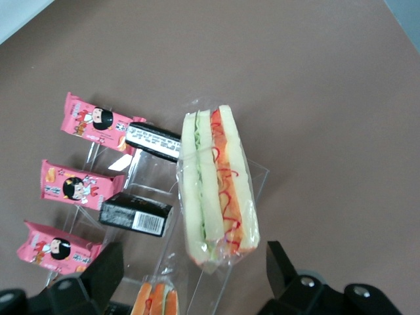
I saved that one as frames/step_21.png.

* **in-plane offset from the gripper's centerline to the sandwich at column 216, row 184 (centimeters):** right 1.2 / up 2.7
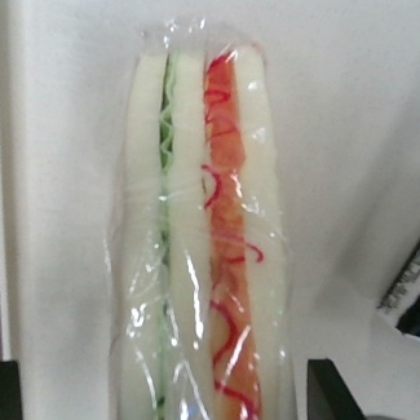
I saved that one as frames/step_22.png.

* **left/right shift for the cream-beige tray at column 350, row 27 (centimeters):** right 6.9
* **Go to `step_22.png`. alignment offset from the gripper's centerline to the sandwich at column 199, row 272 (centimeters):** right 1.0 / up 3.3
